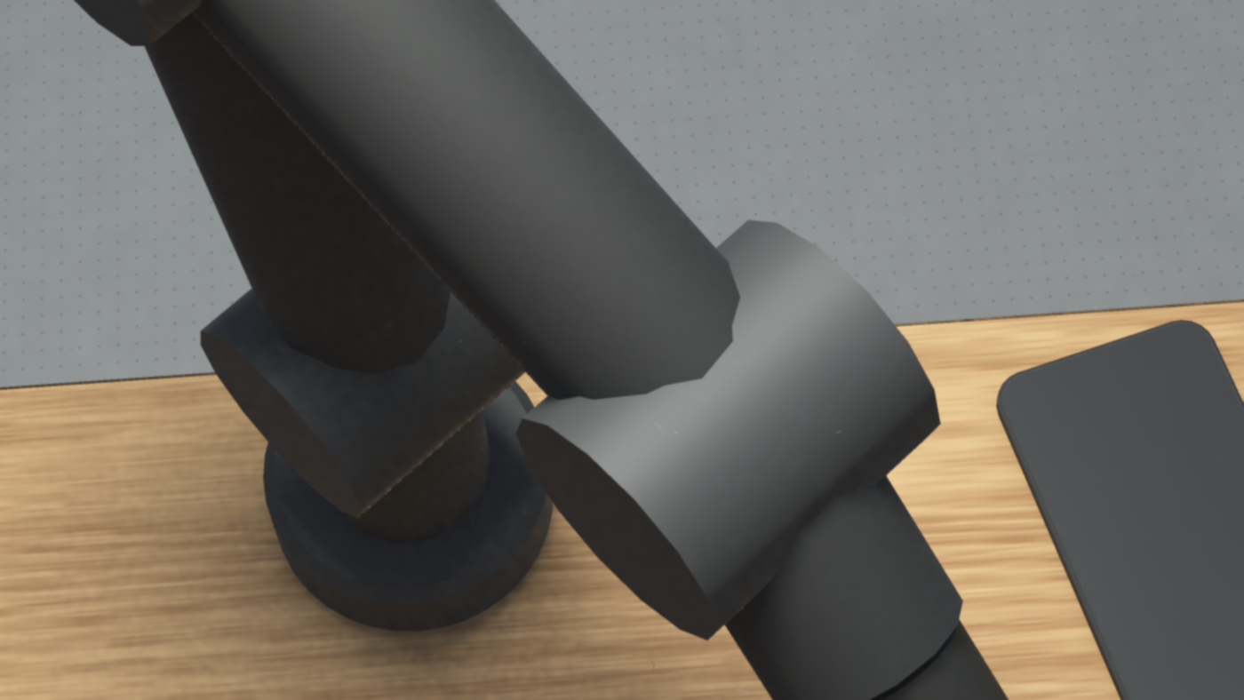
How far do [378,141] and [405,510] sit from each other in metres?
0.272

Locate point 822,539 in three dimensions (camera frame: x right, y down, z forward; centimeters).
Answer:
(4.8, 4.6, 74.4)

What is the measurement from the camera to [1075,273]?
6.214ft

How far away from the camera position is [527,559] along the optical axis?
100.7 centimetres

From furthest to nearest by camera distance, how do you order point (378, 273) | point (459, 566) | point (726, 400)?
point (459, 566), point (378, 273), point (726, 400)

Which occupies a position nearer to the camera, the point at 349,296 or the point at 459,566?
the point at 349,296

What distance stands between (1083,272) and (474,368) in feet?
3.473

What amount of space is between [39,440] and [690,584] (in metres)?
0.379

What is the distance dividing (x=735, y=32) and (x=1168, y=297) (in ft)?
1.060

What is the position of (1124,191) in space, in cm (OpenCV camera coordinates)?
(31.2, -9.9, 191.6)

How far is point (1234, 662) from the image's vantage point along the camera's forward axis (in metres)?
0.995

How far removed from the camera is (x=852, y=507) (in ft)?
2.454

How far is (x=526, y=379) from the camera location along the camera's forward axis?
3.441 ft

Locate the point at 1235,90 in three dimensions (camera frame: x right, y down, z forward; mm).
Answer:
(387, -164, 1943)

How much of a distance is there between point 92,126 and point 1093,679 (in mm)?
1093

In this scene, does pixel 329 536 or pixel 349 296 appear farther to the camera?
pixel 329 536

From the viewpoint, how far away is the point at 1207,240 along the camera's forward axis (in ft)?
6.238

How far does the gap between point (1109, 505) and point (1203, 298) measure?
0.893 meters

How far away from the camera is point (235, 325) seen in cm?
88.1

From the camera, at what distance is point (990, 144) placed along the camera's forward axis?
1.931 m

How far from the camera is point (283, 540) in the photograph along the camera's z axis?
993 mm

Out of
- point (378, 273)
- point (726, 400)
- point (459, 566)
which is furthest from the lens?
point (459, 566)

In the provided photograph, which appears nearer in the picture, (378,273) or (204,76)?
(204,76)
